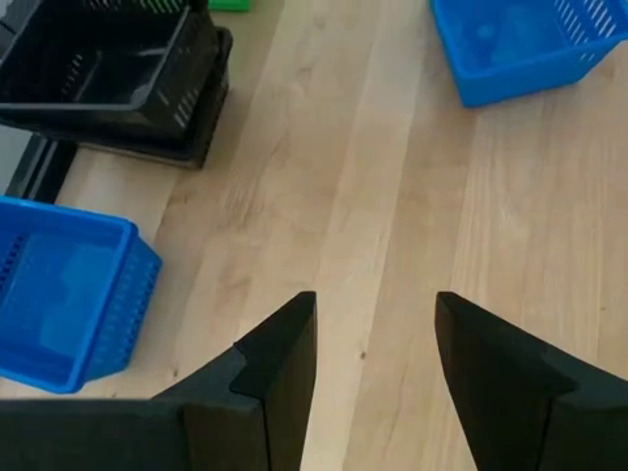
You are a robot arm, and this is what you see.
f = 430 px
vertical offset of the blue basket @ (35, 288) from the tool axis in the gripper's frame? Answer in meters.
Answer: 0.099 down
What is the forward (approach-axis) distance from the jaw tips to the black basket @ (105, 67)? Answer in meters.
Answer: 0.318
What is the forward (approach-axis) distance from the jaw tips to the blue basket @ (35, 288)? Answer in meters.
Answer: 0.211
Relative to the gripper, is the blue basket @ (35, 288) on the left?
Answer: yes
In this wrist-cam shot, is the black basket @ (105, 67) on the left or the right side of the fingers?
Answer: left
